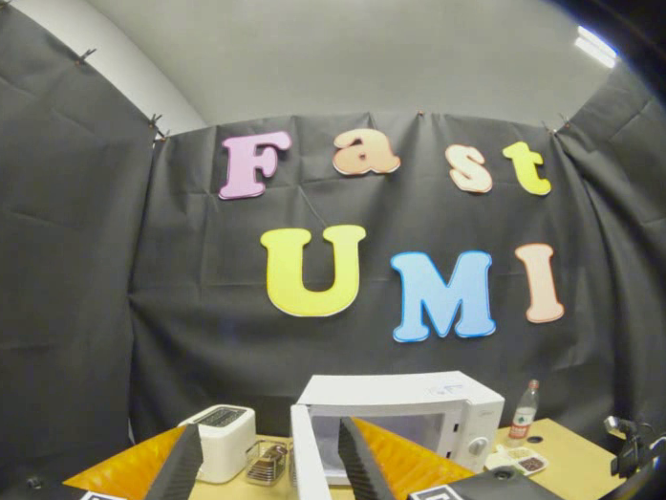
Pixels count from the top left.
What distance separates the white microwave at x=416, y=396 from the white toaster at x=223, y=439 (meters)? Somewhere around 0.430 meters.
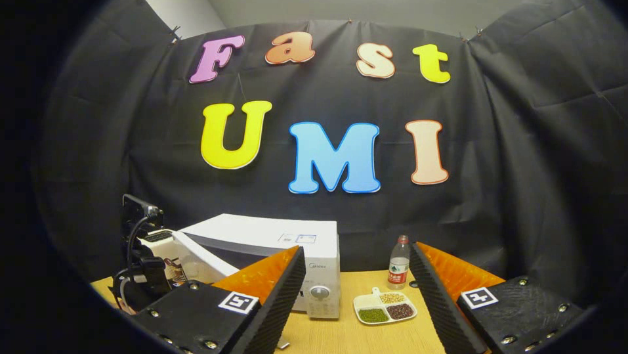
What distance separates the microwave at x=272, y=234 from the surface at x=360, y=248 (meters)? Somewhere around 0.376 meters.
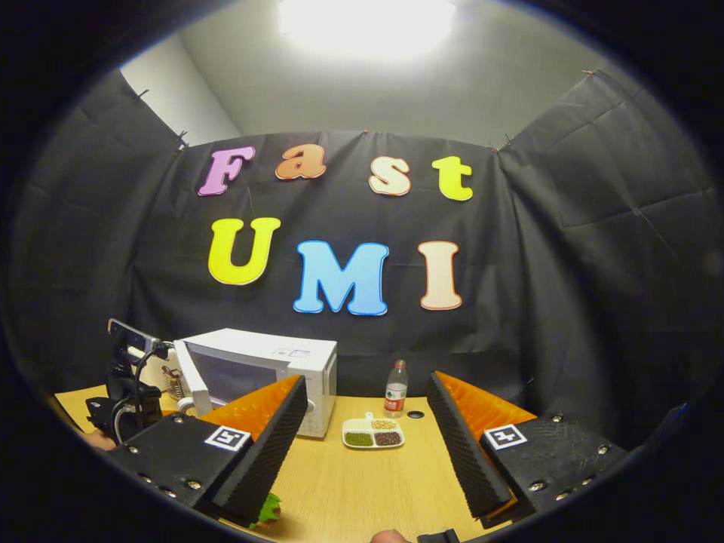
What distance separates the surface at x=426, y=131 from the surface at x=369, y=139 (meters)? Somewhere around 1.514 meters.
